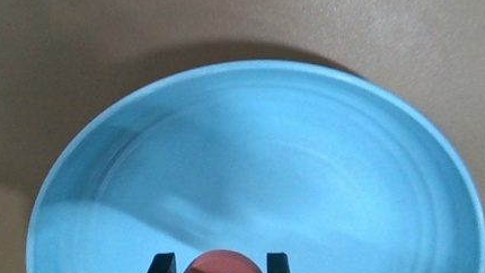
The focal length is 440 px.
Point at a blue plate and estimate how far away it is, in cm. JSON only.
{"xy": [250, 158], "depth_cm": 19.1}
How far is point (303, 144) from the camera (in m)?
0.189
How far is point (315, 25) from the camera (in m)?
0.178
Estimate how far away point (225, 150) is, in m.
0.189
